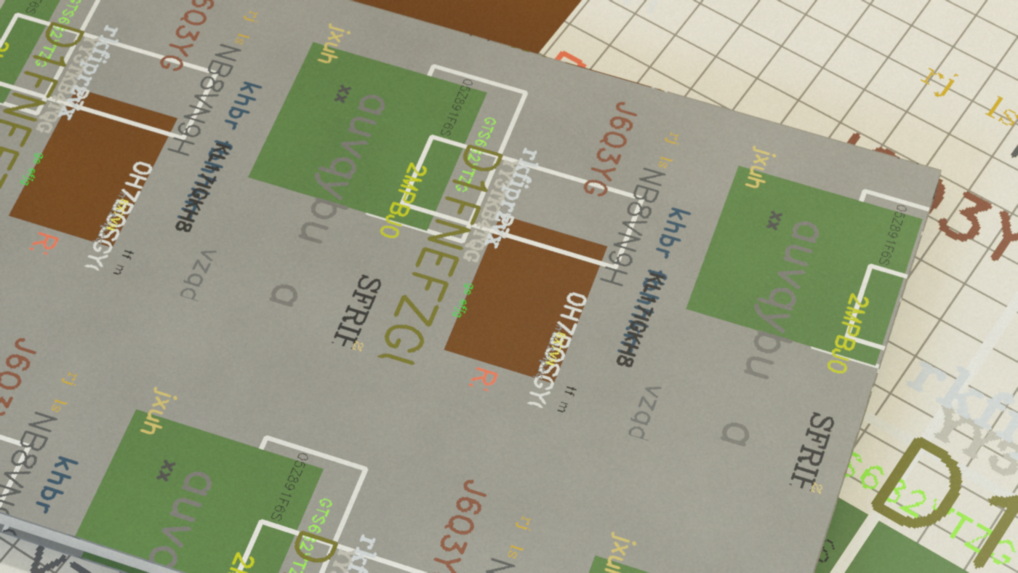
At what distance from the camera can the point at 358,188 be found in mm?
593

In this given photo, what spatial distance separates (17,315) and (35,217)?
0.025m

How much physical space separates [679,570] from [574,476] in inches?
1.18

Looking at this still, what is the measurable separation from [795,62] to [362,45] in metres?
0.101

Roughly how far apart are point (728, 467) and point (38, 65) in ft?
0.600

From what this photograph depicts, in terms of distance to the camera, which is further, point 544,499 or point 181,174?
point 181,174

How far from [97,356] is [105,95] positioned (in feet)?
0.223

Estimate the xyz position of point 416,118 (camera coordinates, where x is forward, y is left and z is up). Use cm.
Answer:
(60.3, 2.1, 3.8)

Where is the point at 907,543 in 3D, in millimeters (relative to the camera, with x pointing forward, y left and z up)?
(561, -83, -54)

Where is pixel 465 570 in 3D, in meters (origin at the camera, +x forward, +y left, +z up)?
(0.545, 0.009, -0.058)

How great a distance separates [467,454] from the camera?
0.559m

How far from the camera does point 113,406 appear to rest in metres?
0.564

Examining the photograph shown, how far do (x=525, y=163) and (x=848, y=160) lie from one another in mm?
72

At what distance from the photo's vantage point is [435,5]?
2.077 feet

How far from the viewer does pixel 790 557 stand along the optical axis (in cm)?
54.7

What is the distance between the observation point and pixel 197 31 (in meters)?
0.615

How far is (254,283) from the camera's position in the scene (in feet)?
1.902

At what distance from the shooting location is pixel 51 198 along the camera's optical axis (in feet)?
1.938

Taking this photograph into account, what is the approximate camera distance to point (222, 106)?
604 mm
